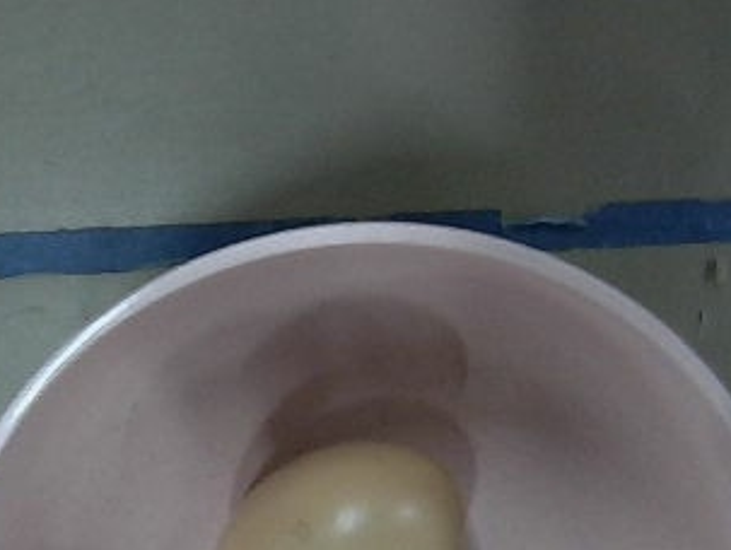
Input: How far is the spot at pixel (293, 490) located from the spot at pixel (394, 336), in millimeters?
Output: The Euclidean distance from the spot at pixel (293, 490) to the spot at pixel (394, 336) measures 38 millimeters.
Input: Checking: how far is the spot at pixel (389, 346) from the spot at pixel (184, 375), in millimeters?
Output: The distance of the spot at pixel (389, 346) from the spot at pixel (184, 375) is about 41 millimeters.
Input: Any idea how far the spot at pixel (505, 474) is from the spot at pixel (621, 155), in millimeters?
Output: Going straight from the spot at pixel (505, 474) to the spot at pixel (621, 155) covers 70 millimeters.
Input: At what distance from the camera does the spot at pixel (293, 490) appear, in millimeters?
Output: The distance between the lens and the spot at pixel (293, 490) is 226 millimeters.
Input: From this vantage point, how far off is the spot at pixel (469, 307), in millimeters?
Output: The camera sees the spot at pixel (469, 307) at a depth of 209 millimeters.
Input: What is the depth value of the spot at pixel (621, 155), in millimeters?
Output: From the viewpoint of this photo, the spot at pixel (621, 155) is 232 millimeters away.
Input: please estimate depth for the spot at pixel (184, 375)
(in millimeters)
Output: The photo places the spot at pixel (184, 375) at a depth of 215 millimeters.
